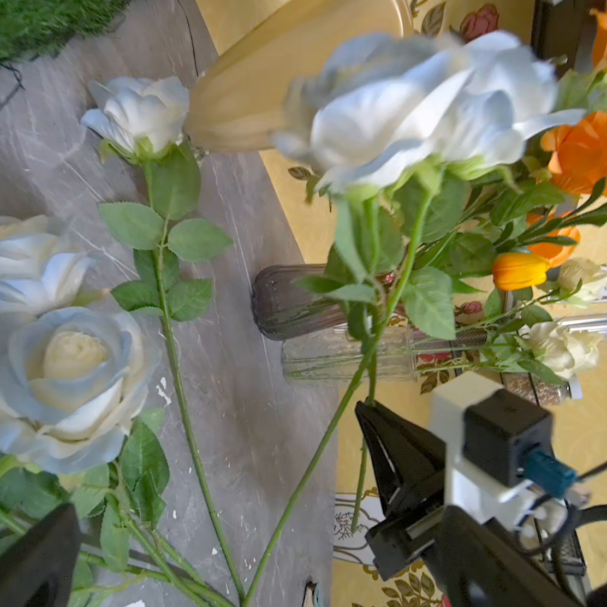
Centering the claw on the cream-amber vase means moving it 0.024 meters right and 0.131 meters up.
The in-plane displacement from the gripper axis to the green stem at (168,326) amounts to 0.078 meters left and 0.071 meters down.
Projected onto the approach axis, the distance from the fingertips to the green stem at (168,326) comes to 0.236 meters.
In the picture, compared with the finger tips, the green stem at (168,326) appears higher.
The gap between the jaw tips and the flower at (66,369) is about 0.108 meters.
